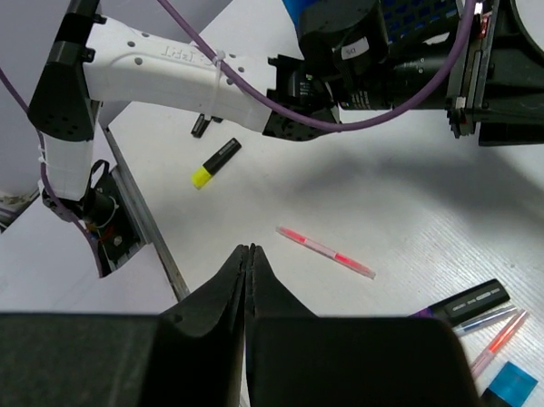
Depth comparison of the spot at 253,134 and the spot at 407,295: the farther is the spot at 253,134.
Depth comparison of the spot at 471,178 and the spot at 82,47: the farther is the spot at 471,178.
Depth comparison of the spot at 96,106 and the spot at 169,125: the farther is the spot at 169,125.
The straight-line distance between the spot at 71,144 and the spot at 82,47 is 14.4 cm.
